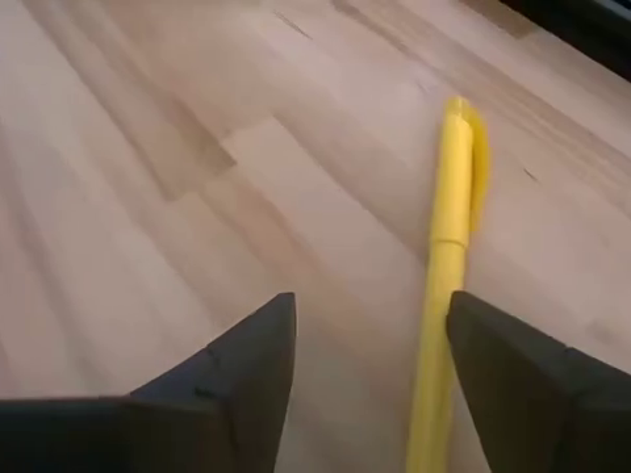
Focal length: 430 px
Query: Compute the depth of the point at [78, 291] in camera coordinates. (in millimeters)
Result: ~114 mm.
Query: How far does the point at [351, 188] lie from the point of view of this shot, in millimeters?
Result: ~131 mm.
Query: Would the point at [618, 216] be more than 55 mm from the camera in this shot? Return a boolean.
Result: True
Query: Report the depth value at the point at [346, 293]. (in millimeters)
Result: ~114 mm.
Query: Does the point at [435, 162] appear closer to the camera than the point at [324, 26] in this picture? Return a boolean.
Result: True
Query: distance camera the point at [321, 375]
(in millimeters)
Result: ~104 mm.
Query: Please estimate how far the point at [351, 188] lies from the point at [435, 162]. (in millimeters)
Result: ~30 mm.
